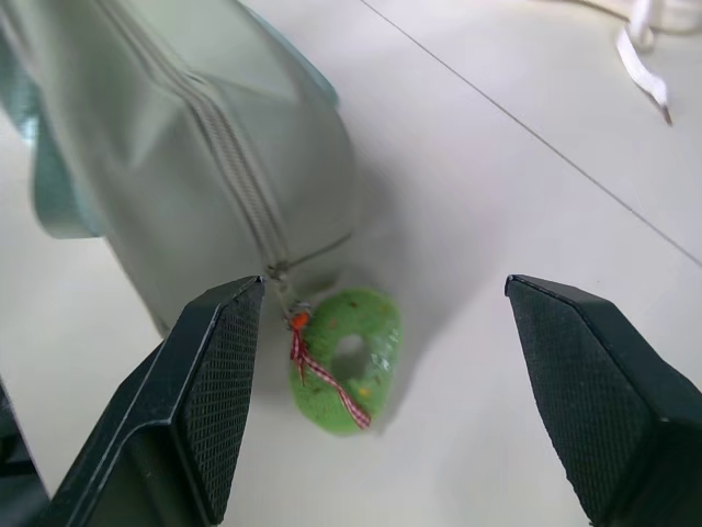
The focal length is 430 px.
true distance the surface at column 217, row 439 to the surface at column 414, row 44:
41 centimetres
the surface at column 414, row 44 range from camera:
40 centimetres
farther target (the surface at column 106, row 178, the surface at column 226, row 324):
the surface at column 106, row 178
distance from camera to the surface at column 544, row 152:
33 centimetres
